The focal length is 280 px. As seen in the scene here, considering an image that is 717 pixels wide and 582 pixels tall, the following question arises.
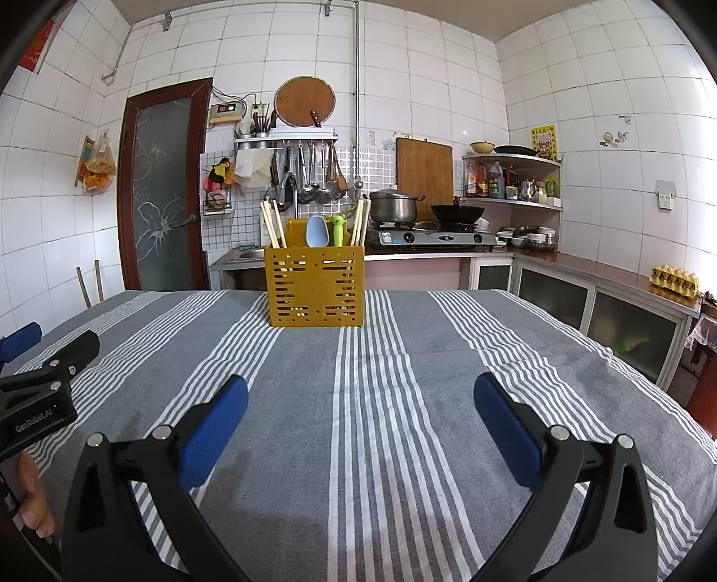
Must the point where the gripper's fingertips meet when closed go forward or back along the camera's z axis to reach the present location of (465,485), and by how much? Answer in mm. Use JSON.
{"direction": "forward", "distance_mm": 21}

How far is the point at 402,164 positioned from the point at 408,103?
1.577 feet

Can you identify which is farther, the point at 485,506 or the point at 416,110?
the point at 416,110

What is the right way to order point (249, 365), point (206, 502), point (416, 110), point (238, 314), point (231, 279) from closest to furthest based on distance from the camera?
point (206, 502)
point (249, 365)
point (238, 314)
point (231, 279)
point (416, 110)

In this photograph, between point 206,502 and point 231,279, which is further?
point 231,279

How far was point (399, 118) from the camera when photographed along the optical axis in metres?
1.564

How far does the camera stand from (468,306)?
50.0cm

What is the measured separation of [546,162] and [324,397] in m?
2.006

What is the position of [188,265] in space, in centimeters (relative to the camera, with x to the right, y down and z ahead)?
(-105.5, -17.9, 146.7)

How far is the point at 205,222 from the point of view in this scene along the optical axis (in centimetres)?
142.2

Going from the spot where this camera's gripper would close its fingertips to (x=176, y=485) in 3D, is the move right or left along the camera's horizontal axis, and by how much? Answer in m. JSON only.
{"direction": "left", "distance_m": 0.045}

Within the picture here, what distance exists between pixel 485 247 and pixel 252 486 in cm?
155.3

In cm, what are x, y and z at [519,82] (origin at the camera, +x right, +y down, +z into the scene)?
(134.1, -177.8, 150.2)

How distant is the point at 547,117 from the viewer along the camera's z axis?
1383 millimetres

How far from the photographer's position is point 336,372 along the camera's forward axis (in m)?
0.306

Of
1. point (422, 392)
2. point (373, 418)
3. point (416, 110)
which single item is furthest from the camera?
point (416, 110)

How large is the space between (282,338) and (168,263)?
1.529 meters

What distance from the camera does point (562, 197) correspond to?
57.66 inches

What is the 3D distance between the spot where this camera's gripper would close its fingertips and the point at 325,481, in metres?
0.106

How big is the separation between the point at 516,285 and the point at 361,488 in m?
1.529

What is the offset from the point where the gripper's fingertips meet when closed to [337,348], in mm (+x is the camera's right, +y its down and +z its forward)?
(-30, 36, 229)

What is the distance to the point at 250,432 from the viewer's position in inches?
8.05

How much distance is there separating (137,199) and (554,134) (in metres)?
2.879

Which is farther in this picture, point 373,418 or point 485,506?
point 373,418

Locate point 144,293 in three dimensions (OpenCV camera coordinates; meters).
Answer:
(-0.562, -0.002, 0.561)

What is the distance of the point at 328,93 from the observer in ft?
4.510

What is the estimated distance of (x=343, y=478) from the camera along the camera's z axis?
16.6 centimetres
